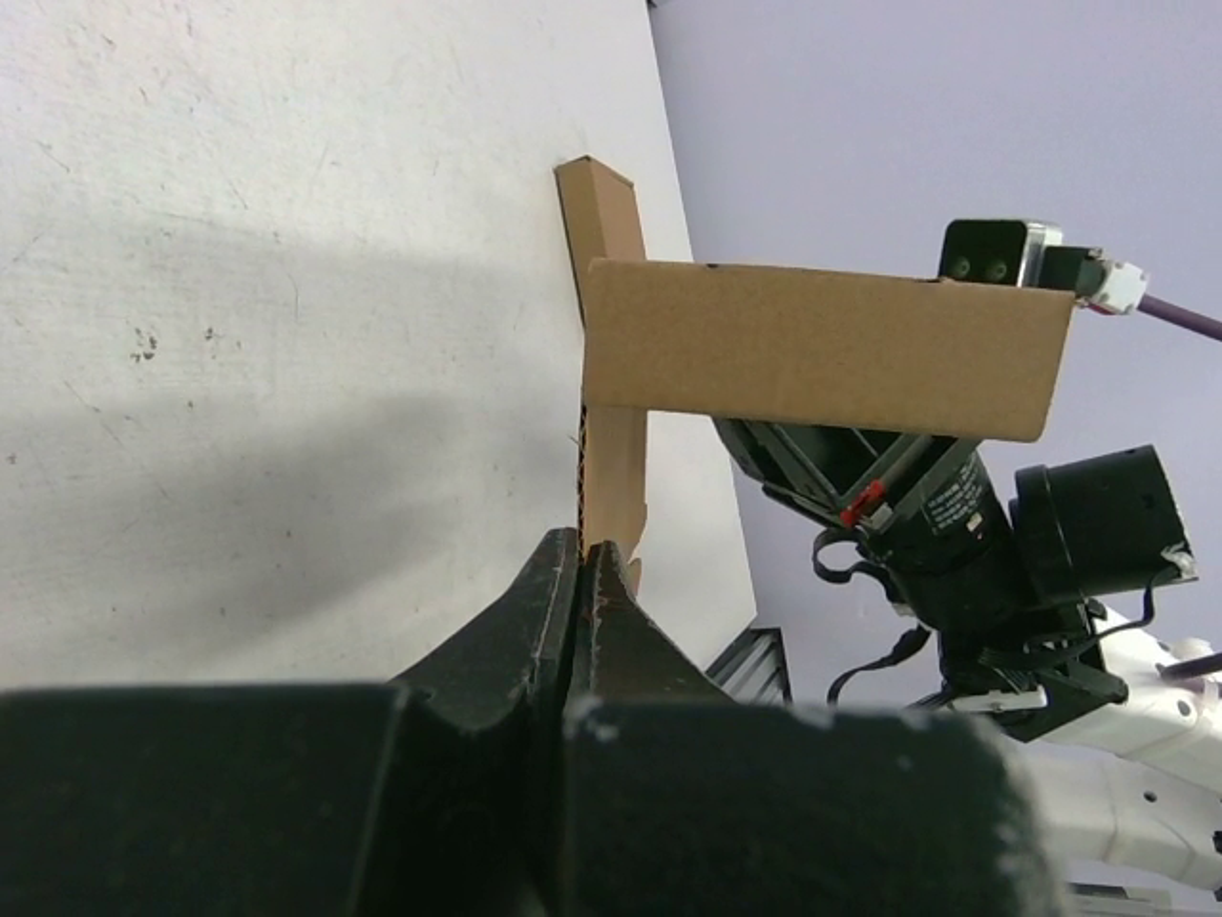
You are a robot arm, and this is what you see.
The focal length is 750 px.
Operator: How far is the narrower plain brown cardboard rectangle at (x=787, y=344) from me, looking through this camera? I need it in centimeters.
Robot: 12.9 centimeters
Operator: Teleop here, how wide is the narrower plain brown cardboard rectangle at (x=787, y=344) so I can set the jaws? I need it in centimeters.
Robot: 2.5 centimeters
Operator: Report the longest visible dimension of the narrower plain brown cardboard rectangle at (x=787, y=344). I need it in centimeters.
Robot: 7.8 centimeters
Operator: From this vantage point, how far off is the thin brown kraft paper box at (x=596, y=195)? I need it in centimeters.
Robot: 53.3 centimeters
